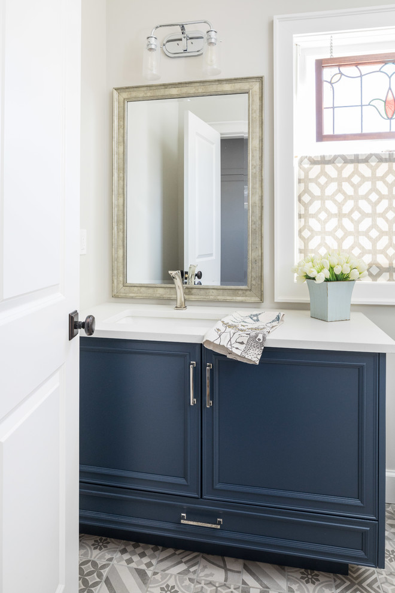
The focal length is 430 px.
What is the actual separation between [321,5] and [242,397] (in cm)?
172

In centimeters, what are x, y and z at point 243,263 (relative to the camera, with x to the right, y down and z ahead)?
(21, -15, 201)

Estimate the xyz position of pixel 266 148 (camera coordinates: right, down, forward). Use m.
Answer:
(0.31, -0.67, 1.98)

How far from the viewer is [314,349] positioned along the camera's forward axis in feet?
4.60

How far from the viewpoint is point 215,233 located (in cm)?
203

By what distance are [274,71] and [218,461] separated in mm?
1653

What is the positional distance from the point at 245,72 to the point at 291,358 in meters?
1.35

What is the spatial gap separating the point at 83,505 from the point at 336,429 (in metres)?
0.97

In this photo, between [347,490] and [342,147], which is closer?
[347,490]

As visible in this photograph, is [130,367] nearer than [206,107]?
Yes

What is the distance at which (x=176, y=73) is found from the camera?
2.05m

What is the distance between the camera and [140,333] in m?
1.52

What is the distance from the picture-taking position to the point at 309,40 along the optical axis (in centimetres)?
194

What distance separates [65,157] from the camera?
105 cm

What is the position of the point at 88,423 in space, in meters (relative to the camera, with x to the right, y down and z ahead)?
(-0.41, 0.47, 1.61)

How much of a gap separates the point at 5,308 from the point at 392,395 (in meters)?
1.76

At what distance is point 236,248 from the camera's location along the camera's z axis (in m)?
2.01

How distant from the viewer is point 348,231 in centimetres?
196

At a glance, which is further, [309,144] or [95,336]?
[309,144]

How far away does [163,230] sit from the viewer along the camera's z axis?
2.07 m

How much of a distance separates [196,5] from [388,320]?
1.69m
